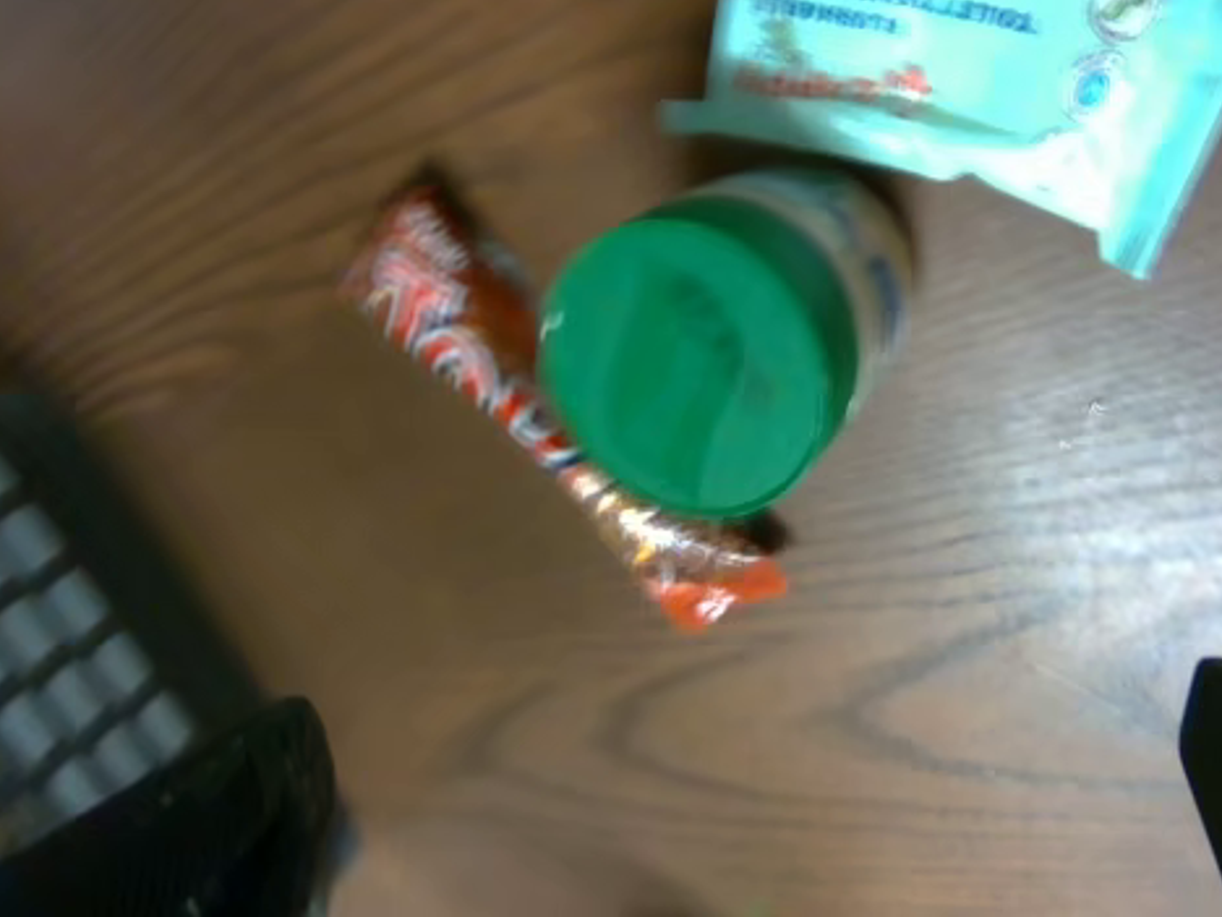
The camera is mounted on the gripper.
Setting something down next to the teal packet @ 1048,84 but not between the green cap @ 701,346 and the teal packet @ 1048,84, which side of the teal packet @ 1048,84 should it go, right or left?
Answer: right
To drag a selection box from the center of the teal packet @ 1048,84 to the center of the green cap @ 701,346 in top-origin pixel coordinates, would the y displacement be negative or positive?
Answer: positive
To slide the teal packet @ 1048,84 away from the centre of the photo, which side of it should I push, right or left?
Answer: left
